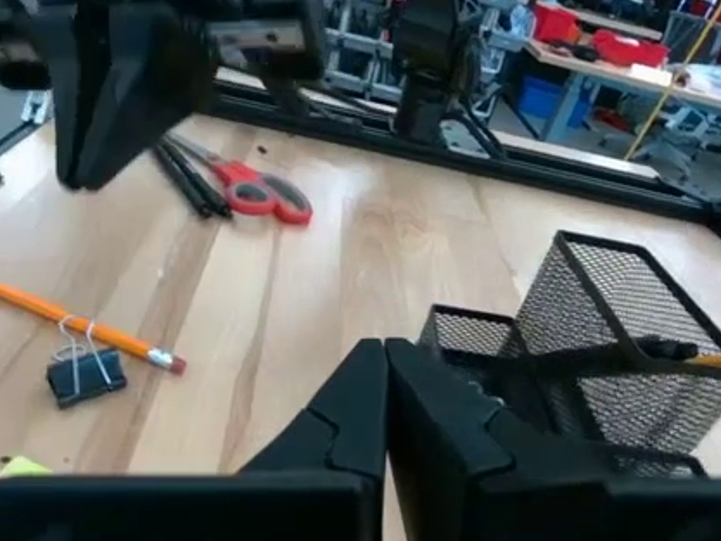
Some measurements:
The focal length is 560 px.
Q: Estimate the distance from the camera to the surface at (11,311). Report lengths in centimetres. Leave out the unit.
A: 28.7
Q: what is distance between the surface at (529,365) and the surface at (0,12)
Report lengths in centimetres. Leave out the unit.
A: 30.7
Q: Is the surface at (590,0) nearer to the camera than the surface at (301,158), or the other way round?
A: surface at (301,158)
